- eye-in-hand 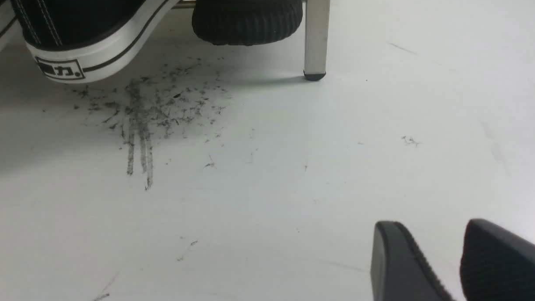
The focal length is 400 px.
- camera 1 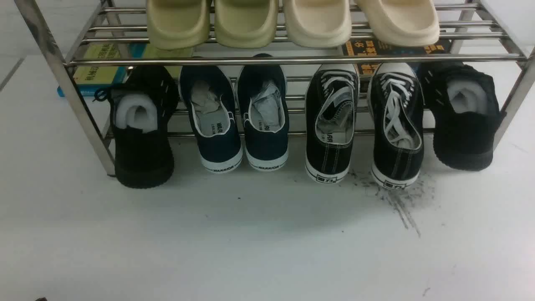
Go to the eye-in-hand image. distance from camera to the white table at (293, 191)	28 centimeters.
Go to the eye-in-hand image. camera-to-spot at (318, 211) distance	27 centimeters.
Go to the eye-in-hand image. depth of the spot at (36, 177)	30 centimeters.
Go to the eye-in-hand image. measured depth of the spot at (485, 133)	33 centimeters.
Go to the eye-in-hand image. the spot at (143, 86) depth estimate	38 centimeters.
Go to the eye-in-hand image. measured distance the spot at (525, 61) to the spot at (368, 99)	18 centimeters.
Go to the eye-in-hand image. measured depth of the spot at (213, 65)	41 centimeters.
